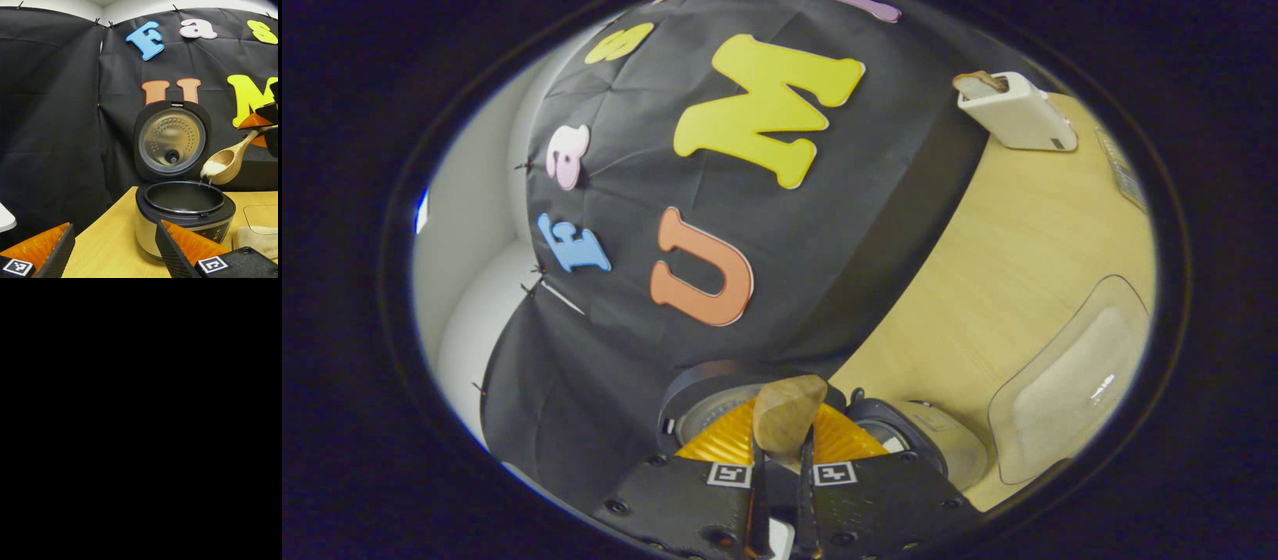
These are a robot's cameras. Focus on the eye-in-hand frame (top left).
### Checking: how far is the upright lid at (x=172, y=140) from my camera right now? Answer in a sentence.
In camera coordinates, the upright lid at (x=172, y=140) has a depth of 17in.

### Is the rice cooker at (x=184, y=212) farther from the camera than the spot at pixel (x=18, y=89), or is it the other way around? Answer in a sentence.
Between the rice cooker at (x=184, y=212) and the spot at pixel (x=18, y=89), the one lying at greater depth is the spot at pixel (x=18, y=89).

### Depth estimate for the spot at pixel (x=186, y=224), please. Answer in a sentence.
The camera's distance to the spot at pixel (x=186, y=224) comes out to 9in.

### What's the length of the vector from the spot at pixel (x=96, y=223) to the upright lid at (x=172, y=140)? Answer in a sentence.
Measured point to point, the spot at pixel (x=96, y=223) and the upright lid at (x=172, y=140) are 14in apart.

### Does the camera see the spot at pixel (x=58, y=120) at a greater distance than the spot at pixel (x=92, y=262)?
yep

